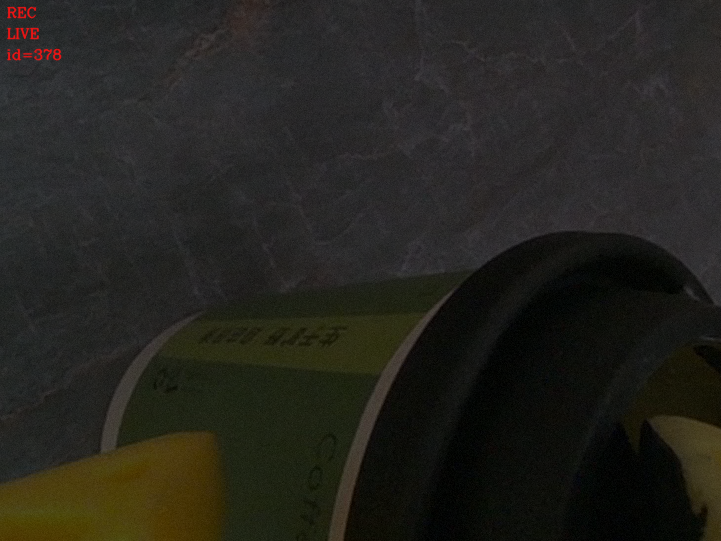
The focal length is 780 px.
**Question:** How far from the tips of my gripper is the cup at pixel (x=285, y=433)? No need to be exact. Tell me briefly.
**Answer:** From the end effector fingertips to the cup at pixel (x=285, y=433) it is 1 in.

